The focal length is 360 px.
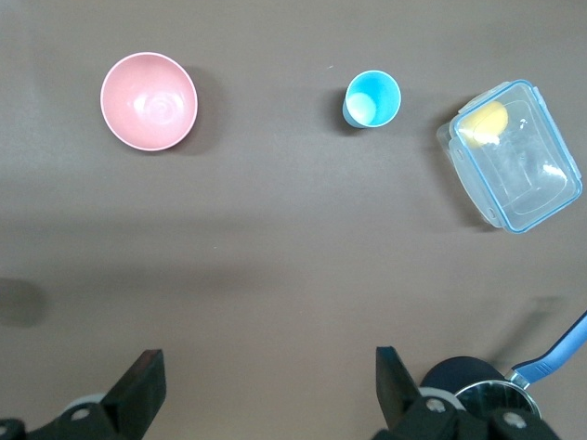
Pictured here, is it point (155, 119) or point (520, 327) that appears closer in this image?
point (155, 119)

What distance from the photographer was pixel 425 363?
0.63 metres

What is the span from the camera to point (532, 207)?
54.4 cm

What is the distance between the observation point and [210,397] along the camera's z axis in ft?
2.02

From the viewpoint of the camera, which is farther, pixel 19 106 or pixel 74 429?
pixel 19 106

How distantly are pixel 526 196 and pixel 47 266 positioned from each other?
0.76 meters

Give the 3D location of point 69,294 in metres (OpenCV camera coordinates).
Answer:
(-0.365, 0.122, 0.582)

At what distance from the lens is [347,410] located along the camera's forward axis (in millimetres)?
631

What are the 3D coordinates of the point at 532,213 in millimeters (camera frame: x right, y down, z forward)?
(366, -11, 542)

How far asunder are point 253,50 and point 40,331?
1.866ft

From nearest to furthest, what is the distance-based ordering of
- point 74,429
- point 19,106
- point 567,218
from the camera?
point 74,429, point 19,106, point 567,218

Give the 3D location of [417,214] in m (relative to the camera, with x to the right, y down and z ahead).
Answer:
(0.205, -0.008, 0.592)

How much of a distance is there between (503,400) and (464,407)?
2.40 inches

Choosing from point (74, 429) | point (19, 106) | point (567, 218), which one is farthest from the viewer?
point (567, 218)

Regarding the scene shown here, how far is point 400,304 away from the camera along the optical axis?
24.03 inches

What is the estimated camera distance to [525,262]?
0.61 meters

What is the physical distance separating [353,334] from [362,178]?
0.871ft

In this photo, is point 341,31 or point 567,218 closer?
point 341,31

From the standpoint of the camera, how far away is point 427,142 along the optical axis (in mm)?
579

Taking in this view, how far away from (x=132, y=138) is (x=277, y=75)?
0.24 metres

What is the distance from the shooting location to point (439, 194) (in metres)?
0.59

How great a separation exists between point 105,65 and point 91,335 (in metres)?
0.43

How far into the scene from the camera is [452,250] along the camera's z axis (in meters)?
0.60
